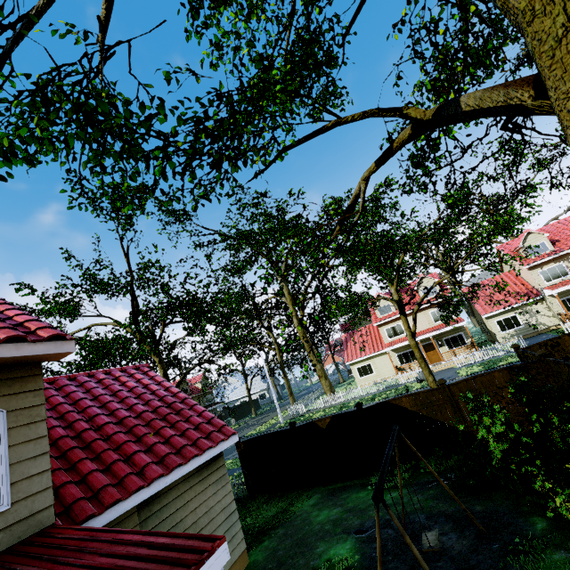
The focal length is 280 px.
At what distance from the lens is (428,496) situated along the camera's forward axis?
26.2 feet

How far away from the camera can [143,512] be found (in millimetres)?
6340

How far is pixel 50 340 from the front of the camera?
483 cm

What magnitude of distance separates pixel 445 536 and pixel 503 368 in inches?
210

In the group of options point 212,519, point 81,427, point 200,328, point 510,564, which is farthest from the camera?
point 200,328

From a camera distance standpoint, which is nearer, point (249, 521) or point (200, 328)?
point (249, 521)

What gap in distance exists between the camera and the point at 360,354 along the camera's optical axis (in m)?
33.6

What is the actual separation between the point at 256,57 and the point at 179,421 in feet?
29.3

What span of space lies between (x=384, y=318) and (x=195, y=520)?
2818cm

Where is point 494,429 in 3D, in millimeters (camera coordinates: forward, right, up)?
(6891, 5071, -3499)

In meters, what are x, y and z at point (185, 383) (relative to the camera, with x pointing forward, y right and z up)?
(48.34, -16.84, -16.69)

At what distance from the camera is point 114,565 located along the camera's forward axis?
9.51ft

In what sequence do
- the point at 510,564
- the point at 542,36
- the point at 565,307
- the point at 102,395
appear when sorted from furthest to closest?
the point at 565,307 → the point at 102,395 → the point at 510,564 → the point at 542,36

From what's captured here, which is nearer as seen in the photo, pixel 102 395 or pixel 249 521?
pixel 102 395

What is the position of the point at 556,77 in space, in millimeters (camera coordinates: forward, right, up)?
(1551, 1476, 1127)

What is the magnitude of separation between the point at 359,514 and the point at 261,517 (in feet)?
13.4

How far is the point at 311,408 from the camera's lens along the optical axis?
32.8 meters

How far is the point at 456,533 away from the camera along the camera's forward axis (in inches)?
250

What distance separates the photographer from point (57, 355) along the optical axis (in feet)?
16.2

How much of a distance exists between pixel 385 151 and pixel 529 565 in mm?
7528

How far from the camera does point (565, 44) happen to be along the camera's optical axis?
4.93ft

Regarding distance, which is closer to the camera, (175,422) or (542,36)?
(542,36)

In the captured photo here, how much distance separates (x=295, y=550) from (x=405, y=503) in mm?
3332
